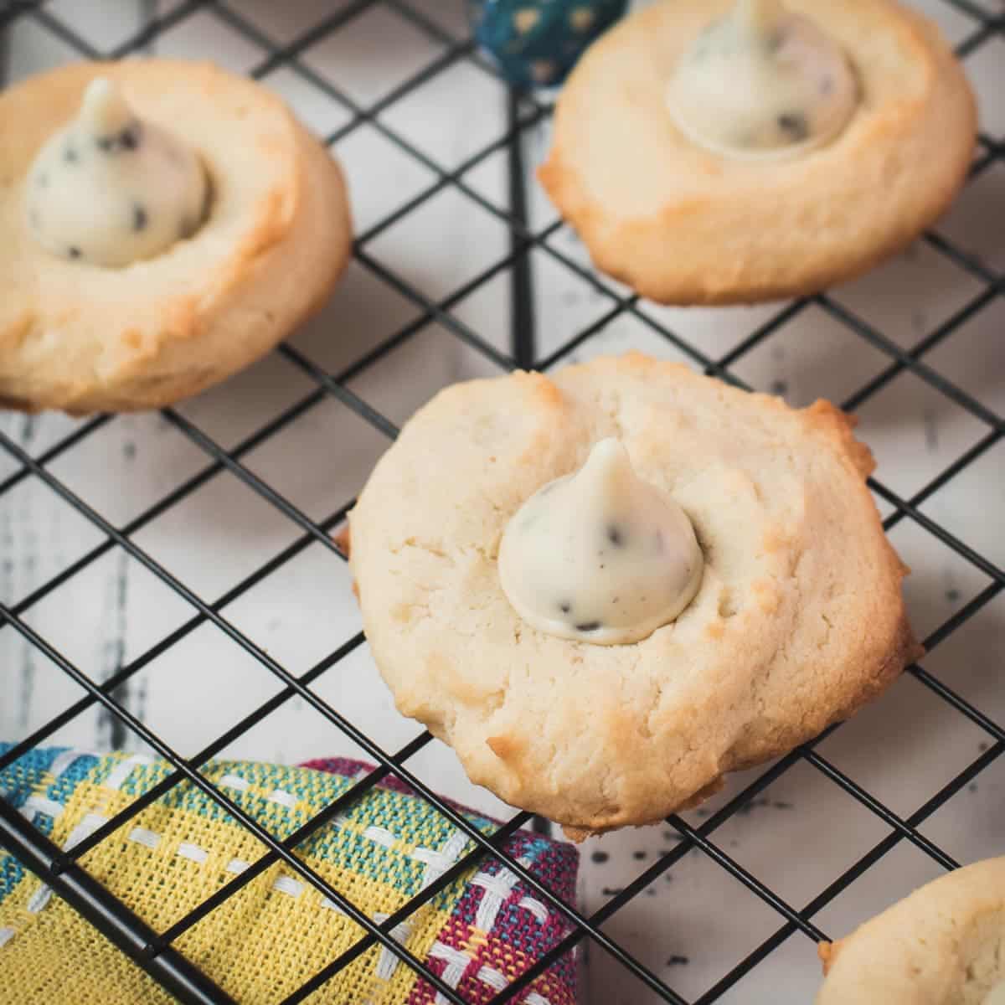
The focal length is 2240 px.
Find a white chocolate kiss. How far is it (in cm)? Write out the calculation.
Pixel: (599, 554)
Endpoints: (498, 568), (695, 542)
Size in the image = √((695 - 498)² + (568 - 542)²) = 199 px
Actual size ≈ 2.1 cm
Depth = focal length · actual size / size in the image = 2240 · 2.1 / 199 = 23.6 cm
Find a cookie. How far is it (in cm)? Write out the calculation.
Pixel: (688, 672)
Endpoints: (358, 583), (900, 591)
Size in the image = √((900 - 358)² + (591 - 583)²) = 542 px
Actual size ≈ 6.0 cm
Depth = focal length · actual size / size in the image = 2240 · 6.0 / 542 = 24.8 cm
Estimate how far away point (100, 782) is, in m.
0.255
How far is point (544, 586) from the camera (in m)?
0.242
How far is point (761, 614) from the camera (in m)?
0.241
